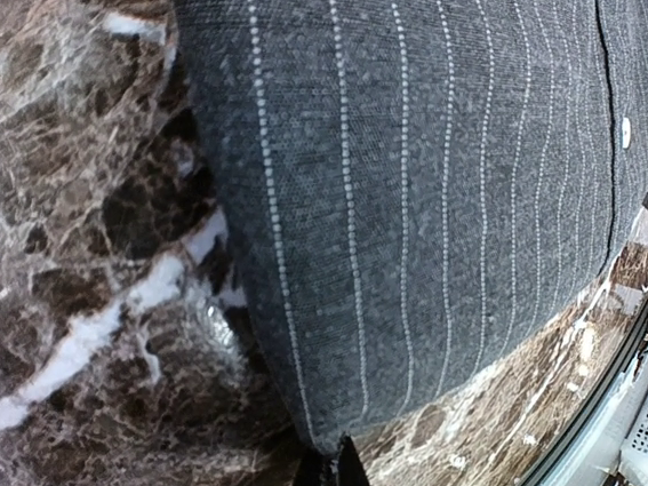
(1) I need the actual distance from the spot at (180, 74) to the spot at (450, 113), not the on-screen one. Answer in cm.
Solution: ~6.0 cm
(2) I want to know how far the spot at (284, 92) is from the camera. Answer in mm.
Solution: Looks like 65 mm.
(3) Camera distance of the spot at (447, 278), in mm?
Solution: Around 96 mm.
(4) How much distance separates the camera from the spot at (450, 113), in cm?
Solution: The depth is 8.5 cm.
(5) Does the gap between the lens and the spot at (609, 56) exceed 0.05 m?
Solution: Yes.
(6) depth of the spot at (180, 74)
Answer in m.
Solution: It's roughly 0.061 m from the lens.
